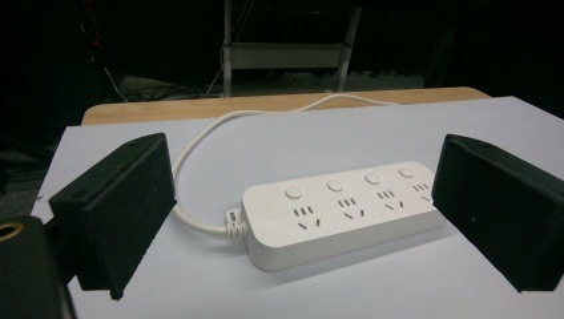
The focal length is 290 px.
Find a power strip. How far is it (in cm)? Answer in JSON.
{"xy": [315, 217], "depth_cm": 24.1}
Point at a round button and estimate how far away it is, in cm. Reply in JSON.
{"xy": [293, 192], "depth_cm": 26.0}
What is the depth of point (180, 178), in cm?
30.7
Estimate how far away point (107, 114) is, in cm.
42.9
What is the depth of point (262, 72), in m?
2.341
